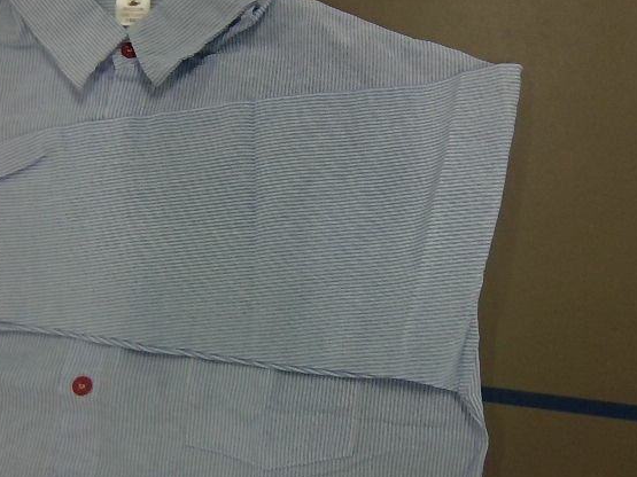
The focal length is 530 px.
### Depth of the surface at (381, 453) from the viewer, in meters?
0.341 m.

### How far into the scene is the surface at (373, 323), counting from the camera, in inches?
13.7 in.

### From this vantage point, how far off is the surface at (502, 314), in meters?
0.352 m.

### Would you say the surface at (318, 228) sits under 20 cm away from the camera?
No.

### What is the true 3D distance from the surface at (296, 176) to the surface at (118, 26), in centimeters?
17.4 cm.

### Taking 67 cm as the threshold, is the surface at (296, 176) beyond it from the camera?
No.

